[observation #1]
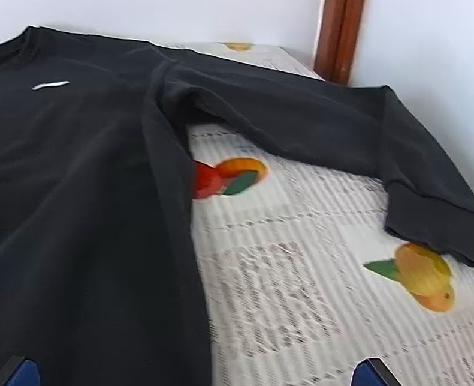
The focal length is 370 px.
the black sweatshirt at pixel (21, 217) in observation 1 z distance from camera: 22.5 centimetres
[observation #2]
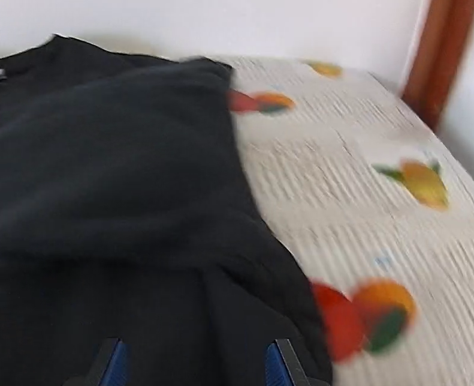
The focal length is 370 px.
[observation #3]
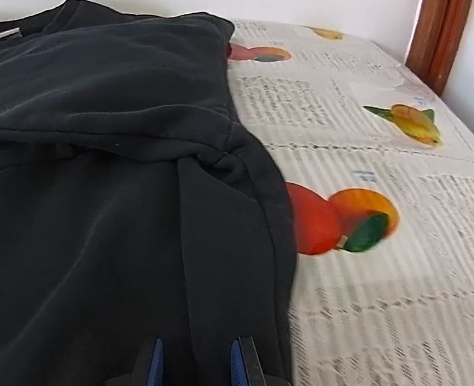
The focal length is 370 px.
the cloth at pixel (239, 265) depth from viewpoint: 14.9 centimetres
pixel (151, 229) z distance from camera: 15.8 centimetres
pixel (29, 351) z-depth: 10.7 centimetres
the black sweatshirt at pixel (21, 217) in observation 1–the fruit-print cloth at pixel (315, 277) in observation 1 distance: 20.7 centimetres
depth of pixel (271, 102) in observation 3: 29.9 centimetres
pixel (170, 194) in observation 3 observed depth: 18.1 centimetres
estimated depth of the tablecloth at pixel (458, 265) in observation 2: 24.5 centimetres
